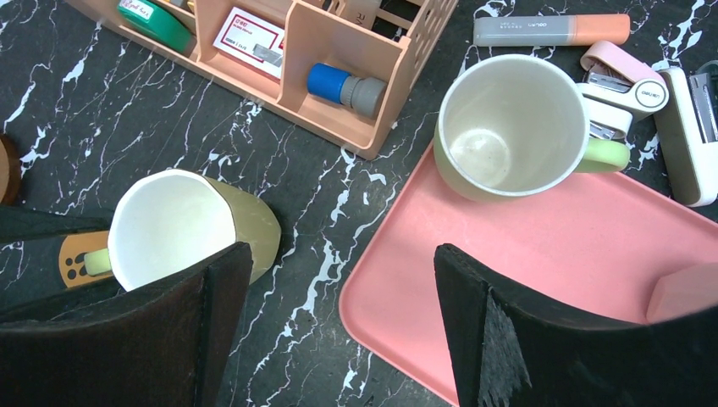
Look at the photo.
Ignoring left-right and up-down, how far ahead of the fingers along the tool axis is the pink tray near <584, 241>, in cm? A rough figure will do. about 8 centimeters
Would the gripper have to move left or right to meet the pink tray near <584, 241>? right
